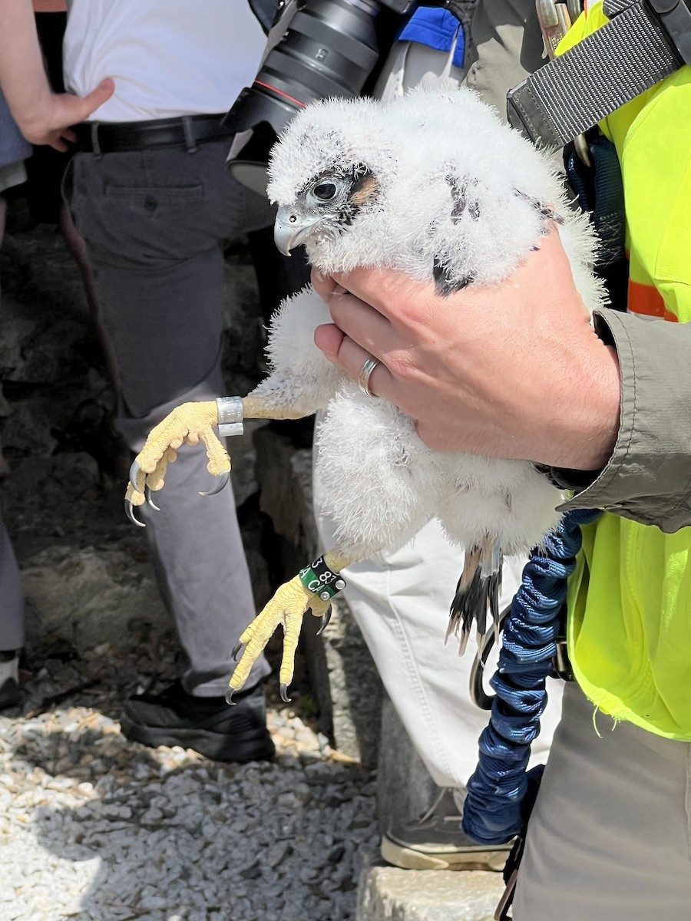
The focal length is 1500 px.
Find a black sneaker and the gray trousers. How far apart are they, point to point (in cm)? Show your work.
Black sneaker: at (201, 724), depth ≈ 263.9 cm
Gray trousers: at (175, 367), depth ≈ 244.7 cm
Gap across the image ≈ 61.8 cm
Depth gap = 263.9 − 244.7 = 19.2 cm
Total distance = √(gap across the image² + depth gap²) = √(61.8² + 19.2²) = 64.7 cm
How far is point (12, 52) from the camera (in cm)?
229.0
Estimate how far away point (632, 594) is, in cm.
131.4
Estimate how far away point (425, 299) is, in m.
1.242
